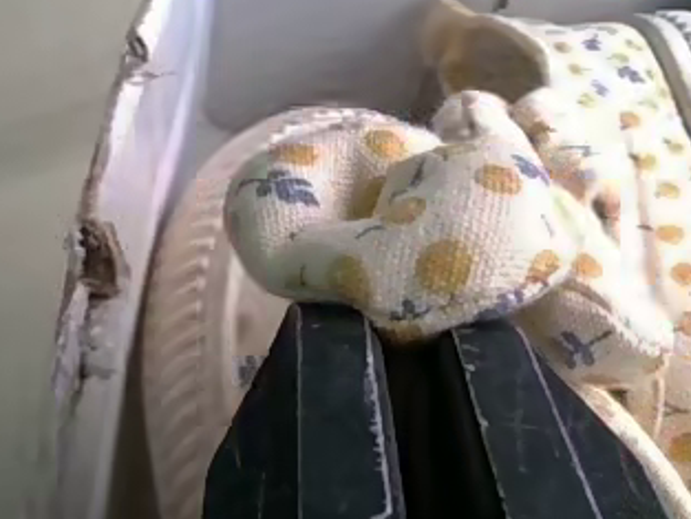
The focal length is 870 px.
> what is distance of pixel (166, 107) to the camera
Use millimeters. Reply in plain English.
From where the picture was taken, pixel (166, 107) is about 162 millimeters away.
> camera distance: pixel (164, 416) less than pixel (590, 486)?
No
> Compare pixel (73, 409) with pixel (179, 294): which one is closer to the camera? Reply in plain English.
Of pixel (73, 409) and pixel (179, 294), nearest the camera position is pixel (73, 409).
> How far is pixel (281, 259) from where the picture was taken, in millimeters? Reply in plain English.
Pixel (281, 259) has a depth from the camera of 89 millimeters.
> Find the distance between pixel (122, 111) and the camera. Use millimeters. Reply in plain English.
In this image, the depth of pixel (122, 111) is roughly 128 millimeters.
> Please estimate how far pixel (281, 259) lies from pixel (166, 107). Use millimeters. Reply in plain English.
From pixel (281, 259) to pixel (166, 107) it is 82 millimeters.
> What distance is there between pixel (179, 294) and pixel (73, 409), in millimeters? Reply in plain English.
The actual distance between pixel (179, 294) and pixel (73, 409) is close to 40 millimeters.
